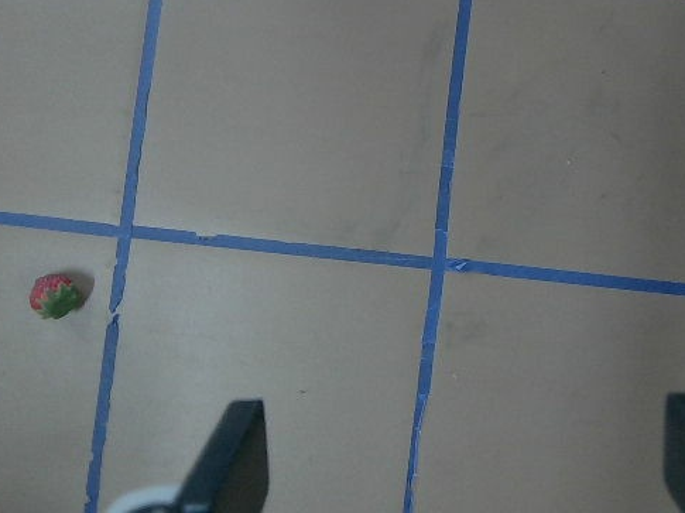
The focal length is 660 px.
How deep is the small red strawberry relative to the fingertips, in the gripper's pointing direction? 311 mm
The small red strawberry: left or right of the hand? Left
